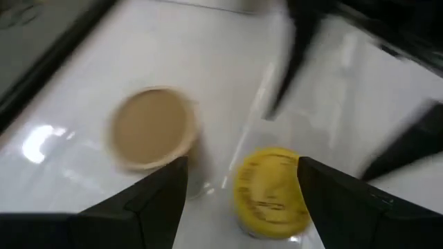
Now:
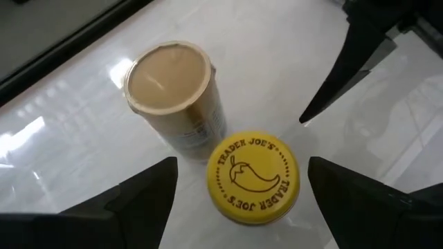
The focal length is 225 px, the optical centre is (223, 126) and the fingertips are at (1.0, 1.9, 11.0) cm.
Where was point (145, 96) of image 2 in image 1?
[133, 152]
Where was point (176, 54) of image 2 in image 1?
[152, 101]
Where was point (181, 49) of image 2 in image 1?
[154, 94]
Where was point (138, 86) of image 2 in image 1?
[122, 142]
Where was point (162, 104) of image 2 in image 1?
[153, 157]
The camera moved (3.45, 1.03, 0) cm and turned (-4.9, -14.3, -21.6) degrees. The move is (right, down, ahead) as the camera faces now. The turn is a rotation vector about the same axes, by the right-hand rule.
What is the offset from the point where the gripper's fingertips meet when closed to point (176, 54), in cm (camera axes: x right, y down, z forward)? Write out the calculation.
In image 1: (152, 101)
Lens distortion: small
With the camera's turn undone = (152, 101) rotated by (4.9, 14.3, 21.6) degrees = (226, 69)
Parallax in x = 226 - 176 = 50 px
Pixels from centre = 226 - 223 = 3 px
Depth = (focal length · move right - pixels from centre · move ahead) / parallax = (225 · 3.45 - 3 · 0) / 50 = (776.25 - 0) / 50 = 776.25 / 50 = 15.5 cm
Right of the camera = (x - centre x) · depth / focal length = (176 - 223) · 15.5 / 225 = -3.2 cm
Down from the camera = (y - centre y) · depth / focal length = (54 - 126) · 15.5 / 225 = -5.0 cm
From the fingertips = (right, down, depth) - fingertips = (-3.2, -5.0, 15.5) - (1.0, 1.9, 11.0) = (-4.2, -6.9, 4.5) cm
Between the fingers? no
